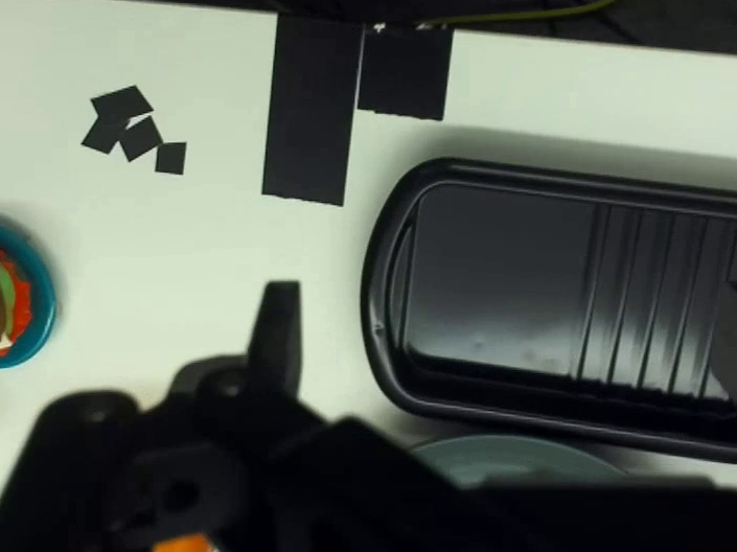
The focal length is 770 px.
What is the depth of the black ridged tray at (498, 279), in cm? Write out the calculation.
Physical size ≈ 15.0 cm
Edges: (589, 438), (621, 178)
Size in pixels = √((621 − 589)² + (438 − 178)²) = 262 px
Distance from the camera = focal length × physical size ÷ size in pixels = 770 × 15.0 ÷ 262 = 44.1 cm
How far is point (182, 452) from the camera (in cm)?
11.2
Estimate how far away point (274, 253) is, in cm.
46.6
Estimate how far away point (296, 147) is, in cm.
44.9
